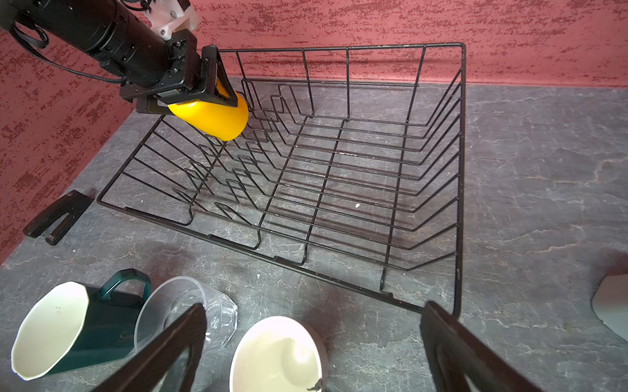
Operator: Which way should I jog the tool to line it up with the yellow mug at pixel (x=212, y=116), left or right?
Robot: Left
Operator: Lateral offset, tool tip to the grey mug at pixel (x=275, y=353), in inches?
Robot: 1.7 inches to the left
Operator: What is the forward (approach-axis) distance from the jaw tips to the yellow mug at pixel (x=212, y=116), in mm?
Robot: 278 millimeters
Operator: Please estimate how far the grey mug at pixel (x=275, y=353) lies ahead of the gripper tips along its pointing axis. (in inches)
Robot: 3.6 inches
